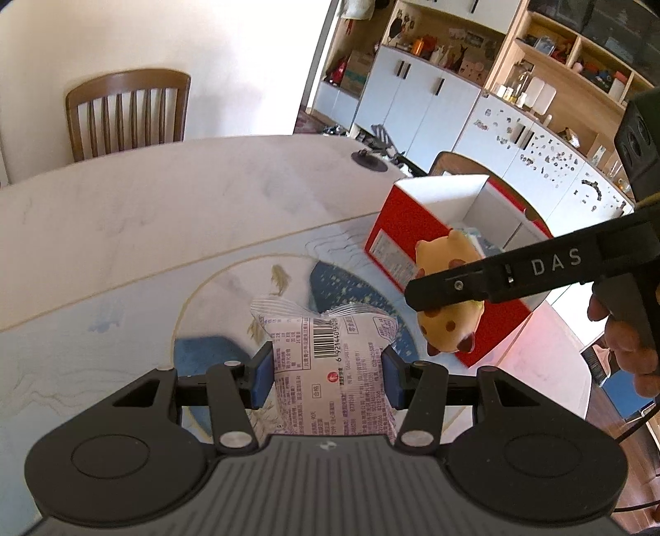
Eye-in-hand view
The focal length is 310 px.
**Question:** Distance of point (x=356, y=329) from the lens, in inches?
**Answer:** 5.6 inches

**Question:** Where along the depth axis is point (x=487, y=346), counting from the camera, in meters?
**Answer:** 0.287 meters

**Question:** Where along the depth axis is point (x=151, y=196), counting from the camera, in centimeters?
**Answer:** 36.3 centimeters

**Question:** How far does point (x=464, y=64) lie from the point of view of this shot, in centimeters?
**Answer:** 173.3 centimeters

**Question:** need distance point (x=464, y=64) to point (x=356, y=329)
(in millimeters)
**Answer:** 2463 millimeters

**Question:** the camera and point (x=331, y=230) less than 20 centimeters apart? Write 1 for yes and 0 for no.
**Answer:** 0

